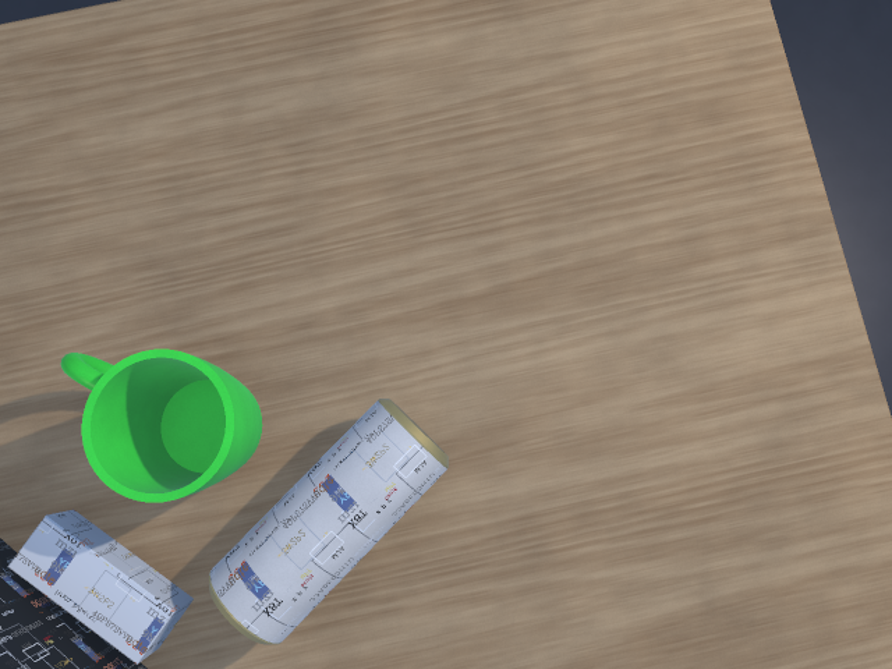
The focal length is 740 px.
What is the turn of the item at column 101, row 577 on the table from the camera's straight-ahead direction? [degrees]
56

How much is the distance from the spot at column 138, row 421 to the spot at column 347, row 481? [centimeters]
12.1

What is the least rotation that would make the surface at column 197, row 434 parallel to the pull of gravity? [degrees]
90

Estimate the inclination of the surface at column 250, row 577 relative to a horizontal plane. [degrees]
17

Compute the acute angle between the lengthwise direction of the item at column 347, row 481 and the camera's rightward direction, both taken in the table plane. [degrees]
46

